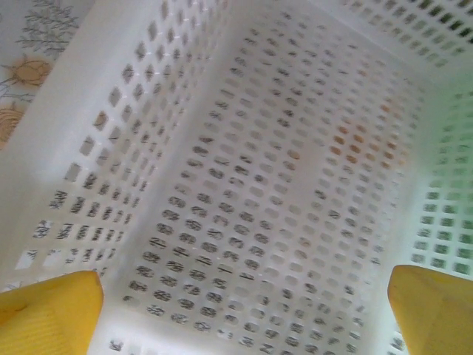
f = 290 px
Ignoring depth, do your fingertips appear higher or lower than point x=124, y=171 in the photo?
lower
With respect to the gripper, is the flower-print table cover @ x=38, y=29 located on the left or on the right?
left
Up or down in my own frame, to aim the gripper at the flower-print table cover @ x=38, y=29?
up
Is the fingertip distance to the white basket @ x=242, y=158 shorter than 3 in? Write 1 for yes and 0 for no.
0
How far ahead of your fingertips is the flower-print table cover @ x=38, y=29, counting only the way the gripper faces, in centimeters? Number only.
13.9
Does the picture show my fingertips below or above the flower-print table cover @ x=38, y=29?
below
